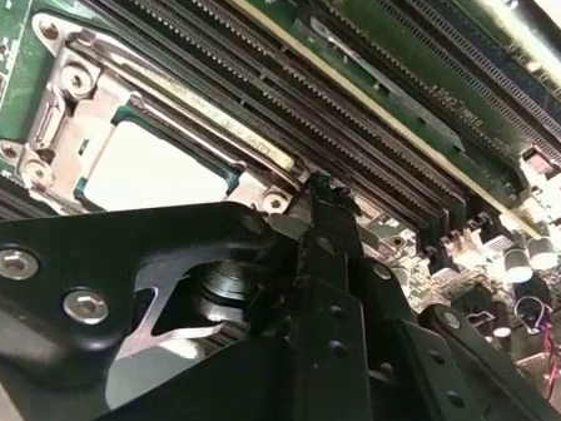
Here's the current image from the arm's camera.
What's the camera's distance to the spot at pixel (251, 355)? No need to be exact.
approximately 80 mm
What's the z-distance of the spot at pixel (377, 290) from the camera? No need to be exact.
approximately 112 mm
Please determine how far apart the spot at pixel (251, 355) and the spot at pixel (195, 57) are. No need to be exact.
approximately 87 mm
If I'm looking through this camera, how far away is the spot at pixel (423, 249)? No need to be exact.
approximately 154 mm
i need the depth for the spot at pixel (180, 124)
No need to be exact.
approximately 150 mm
